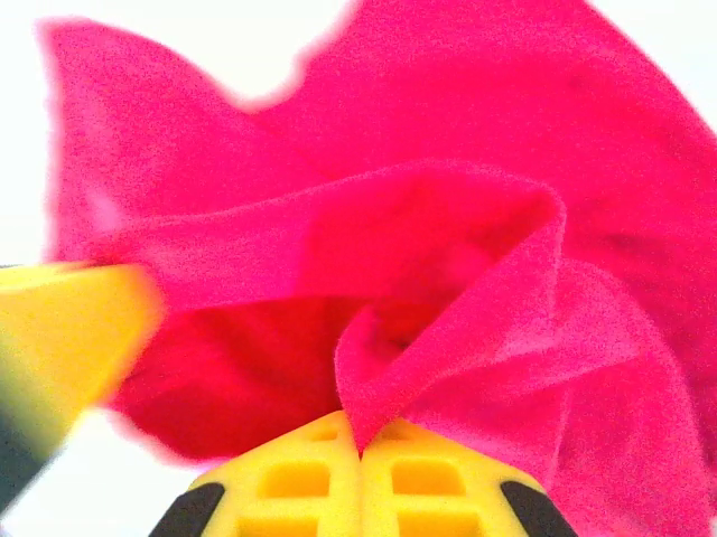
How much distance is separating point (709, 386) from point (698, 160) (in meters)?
0.098

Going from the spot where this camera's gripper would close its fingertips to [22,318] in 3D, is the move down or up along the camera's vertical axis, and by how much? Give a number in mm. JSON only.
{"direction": "up", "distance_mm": 26}

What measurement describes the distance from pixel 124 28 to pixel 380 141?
9.82 inches

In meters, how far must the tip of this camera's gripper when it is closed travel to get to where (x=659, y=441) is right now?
0.169

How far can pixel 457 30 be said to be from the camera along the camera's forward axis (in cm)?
22.8

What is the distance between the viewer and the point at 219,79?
1.004ft

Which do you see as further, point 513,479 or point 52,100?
point 52,100

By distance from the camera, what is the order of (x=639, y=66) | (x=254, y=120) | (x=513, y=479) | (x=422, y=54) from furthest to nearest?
(x=254, y=120) → (x=422, y=54) → (x=639, y=66) → (x=513, y=479)

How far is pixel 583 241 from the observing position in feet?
0.687

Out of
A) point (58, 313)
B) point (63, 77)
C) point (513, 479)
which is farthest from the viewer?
point (63, 77)

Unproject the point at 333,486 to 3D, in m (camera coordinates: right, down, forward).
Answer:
(-0.003, 0.032, 0.064)

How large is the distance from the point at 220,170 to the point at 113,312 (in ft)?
0.717

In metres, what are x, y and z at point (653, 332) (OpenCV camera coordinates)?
(0.136, 0.028, 0.197)

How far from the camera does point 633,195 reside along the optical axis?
0.199 meters

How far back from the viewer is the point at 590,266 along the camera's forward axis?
0.208 m

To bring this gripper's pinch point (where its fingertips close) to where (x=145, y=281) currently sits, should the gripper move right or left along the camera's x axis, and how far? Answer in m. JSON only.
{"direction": "left", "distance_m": 0.055}

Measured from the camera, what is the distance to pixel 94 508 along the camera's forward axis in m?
0.402

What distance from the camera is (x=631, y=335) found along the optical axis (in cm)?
19.6

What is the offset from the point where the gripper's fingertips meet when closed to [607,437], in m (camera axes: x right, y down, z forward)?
(0.113, 0.041, 0.104)

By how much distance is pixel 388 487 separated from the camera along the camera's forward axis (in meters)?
0.063

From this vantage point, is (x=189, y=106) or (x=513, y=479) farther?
(x=189, y=106)

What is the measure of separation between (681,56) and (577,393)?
0.509ft

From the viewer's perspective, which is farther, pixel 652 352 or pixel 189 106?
pixel 189 106

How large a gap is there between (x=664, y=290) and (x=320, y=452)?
0.632ft

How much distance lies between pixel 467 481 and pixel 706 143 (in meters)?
0.198

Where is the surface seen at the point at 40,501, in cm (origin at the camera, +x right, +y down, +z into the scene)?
(-31.6, 23.5, 44.2)

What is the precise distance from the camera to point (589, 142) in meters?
0.205
